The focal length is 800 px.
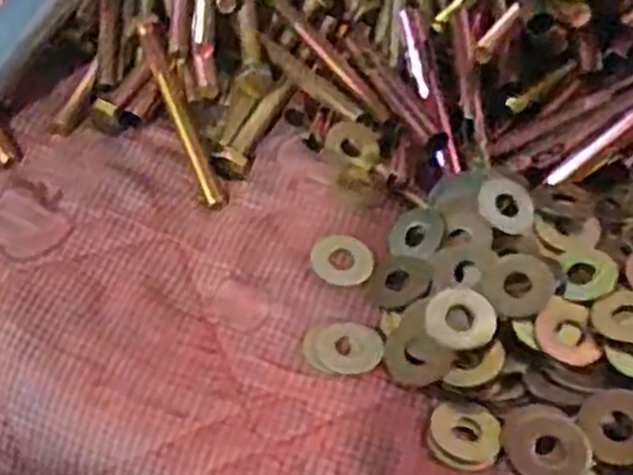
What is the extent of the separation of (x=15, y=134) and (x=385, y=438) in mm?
215

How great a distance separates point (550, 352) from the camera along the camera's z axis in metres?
0.291

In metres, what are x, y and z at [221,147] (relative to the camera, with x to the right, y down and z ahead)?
(-0.043, -0.040, 0.358)

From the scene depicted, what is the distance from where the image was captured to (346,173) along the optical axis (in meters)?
0.360

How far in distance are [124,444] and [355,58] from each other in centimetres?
20.8

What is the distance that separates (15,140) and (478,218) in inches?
8.12

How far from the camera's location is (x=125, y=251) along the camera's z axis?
32.1cm

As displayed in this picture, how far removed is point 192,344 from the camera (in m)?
0.296

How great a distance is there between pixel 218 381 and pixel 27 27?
181 millimetres

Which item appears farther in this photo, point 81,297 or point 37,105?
point 37,105

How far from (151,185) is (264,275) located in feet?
0.227

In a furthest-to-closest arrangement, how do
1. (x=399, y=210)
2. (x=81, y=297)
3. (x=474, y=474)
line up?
(x=399, y=210) → (x=81, y=297) → (x=474, y=474)

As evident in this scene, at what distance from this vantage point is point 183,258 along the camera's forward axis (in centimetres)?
32.3

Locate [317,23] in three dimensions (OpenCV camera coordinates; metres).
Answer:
(0.000, -0.106, 0.405)

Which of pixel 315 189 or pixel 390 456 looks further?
pixel 315 189

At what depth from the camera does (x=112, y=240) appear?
1.061ft

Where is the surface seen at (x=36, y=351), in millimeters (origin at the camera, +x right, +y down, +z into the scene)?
(-105, 43, 291)

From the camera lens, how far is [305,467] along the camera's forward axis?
0.268m

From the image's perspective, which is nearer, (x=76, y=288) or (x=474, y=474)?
(x=474, y=474)

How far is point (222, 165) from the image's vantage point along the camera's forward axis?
35.5 cm

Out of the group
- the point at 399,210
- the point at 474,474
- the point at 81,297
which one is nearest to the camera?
the point at 474,474

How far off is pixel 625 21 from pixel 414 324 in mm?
156

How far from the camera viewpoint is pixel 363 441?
0.904ft
